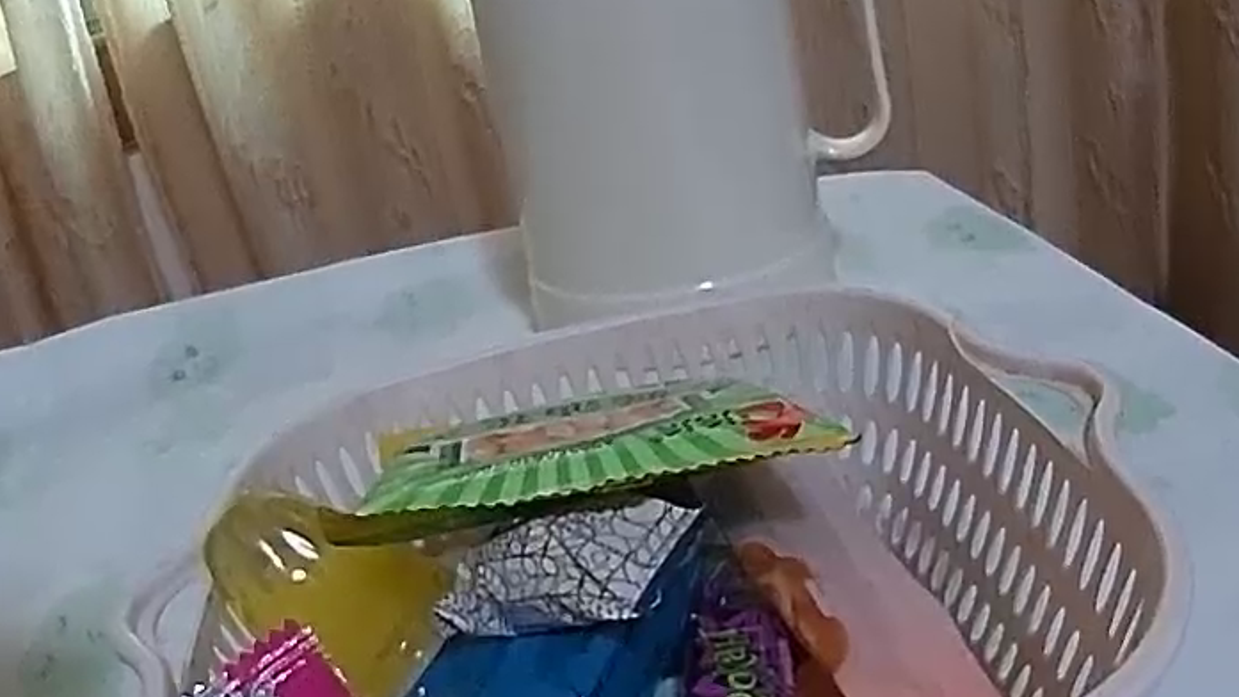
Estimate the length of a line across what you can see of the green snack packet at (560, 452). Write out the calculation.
Real size: about 8.0 cm
Opposite edges: (367, 488), (806, 407)
Size in the image = sqrt((806 - 367)^2 + (488 - 407)^2) = 446 px
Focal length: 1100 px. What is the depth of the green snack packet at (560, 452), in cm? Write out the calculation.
Depth = focal length * real size / size in the image = 1100 * 8.0 / 446 = 19.7 cm
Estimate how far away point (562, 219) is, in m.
0.404
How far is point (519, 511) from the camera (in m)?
0.180
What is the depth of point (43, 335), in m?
0.898
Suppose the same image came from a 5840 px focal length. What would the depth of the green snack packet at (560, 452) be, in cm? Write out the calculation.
Depth = focal length * real size / size in the image = 5840 * 8.0 / 446 = 104.8 cm
